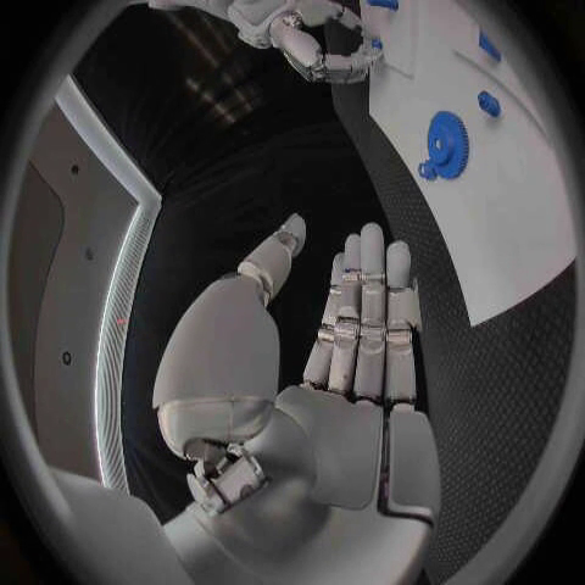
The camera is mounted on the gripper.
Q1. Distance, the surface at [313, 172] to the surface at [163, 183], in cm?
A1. Approximately 175.7 cm.

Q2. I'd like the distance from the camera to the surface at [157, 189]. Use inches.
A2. Approximately 56.1 in.

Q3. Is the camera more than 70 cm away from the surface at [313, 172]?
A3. Yes.

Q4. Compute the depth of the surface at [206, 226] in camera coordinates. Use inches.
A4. Approximately 41.6 in.

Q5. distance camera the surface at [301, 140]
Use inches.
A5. Approximately 38.8 in.

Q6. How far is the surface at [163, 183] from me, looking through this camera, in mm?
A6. Approximately 1399 mm.

